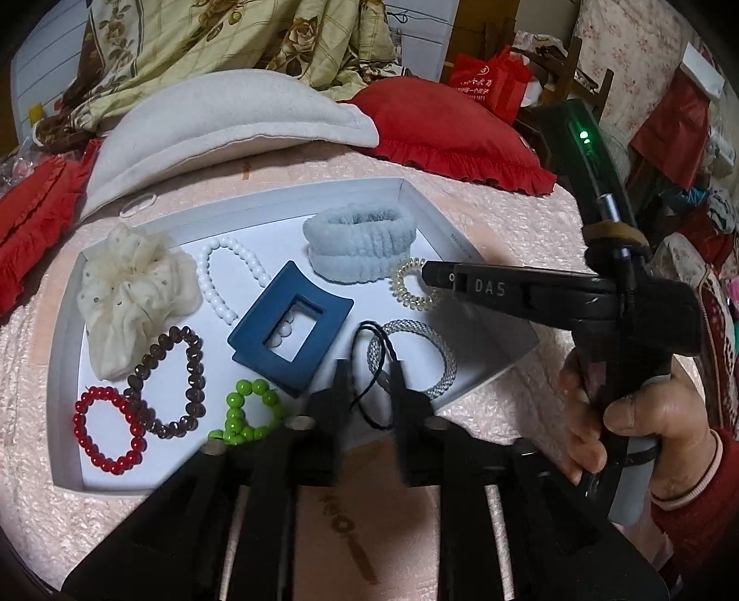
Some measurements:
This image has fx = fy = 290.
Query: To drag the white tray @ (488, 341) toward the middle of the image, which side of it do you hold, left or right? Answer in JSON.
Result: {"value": "left"}
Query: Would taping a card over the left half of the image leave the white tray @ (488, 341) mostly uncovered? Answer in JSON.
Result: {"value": "yes"}
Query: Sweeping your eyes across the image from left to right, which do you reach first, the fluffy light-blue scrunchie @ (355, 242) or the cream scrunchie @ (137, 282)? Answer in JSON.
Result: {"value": "the cream scrunchie"}
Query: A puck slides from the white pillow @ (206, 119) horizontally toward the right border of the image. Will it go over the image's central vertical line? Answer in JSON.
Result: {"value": "yes"}
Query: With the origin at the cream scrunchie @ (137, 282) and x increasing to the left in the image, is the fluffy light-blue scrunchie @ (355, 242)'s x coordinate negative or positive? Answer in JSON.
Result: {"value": "negative"}
